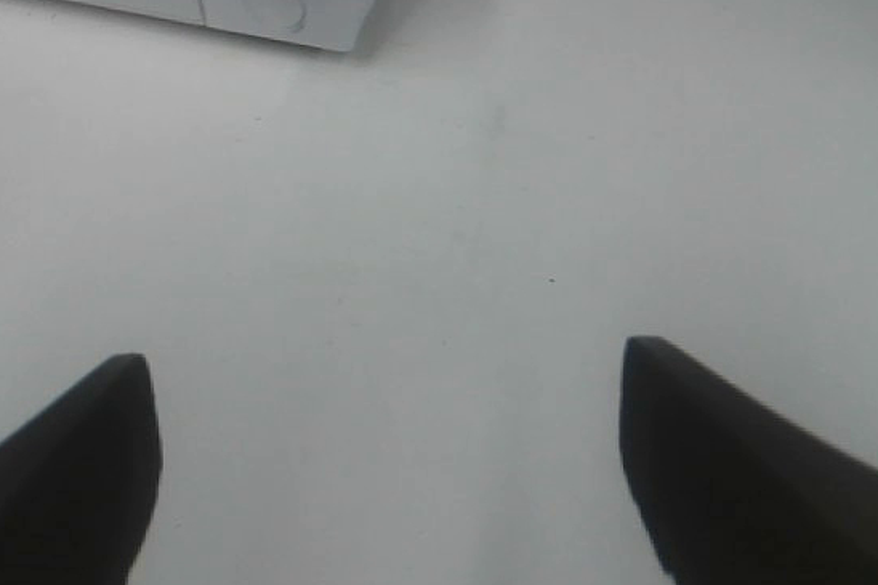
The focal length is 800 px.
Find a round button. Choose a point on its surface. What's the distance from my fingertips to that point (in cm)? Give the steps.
Where the fingertips would meet: pixel (379, 400), depth: about 12.0 cm
Round button: pixel (274, 4), depth: about 44.8 cm
Forward = object depth - fingertip depth = 44.8 - 12.0 = 32.8 cm
Right of the fingertips: about -5.8 cm
Down from the fingertips: about -13.6 cm
Distance = sqrt(forward^2 + right^2 + down^2) = sqrt(32.8^2 + (-5.8)^2 + (-13.6)^2) = 36.0 cm
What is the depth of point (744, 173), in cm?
46.1
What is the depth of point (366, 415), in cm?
37.0
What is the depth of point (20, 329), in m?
0.384
